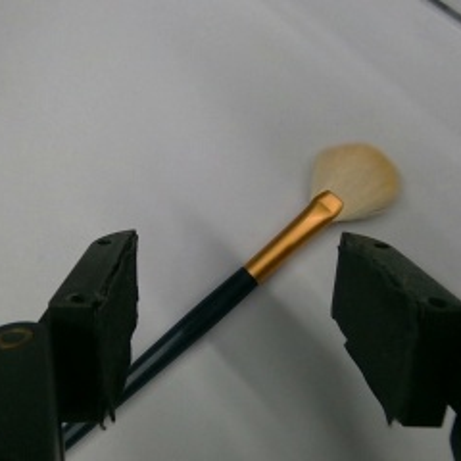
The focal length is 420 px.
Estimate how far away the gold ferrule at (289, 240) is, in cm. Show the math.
Actual size ≈ 3.4 cm
Edge pixels: (253, 276), (336, 196)
Apparent size = sqrt((336 - 253)^2 + (276 - 196)^2) = 115 px
Depth = focal length * actual size / apparent size = 420 * 3.4 / 115 = 12.4 cm
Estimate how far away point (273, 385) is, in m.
0.122
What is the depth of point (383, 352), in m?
0.078
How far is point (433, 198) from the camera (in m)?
0.127
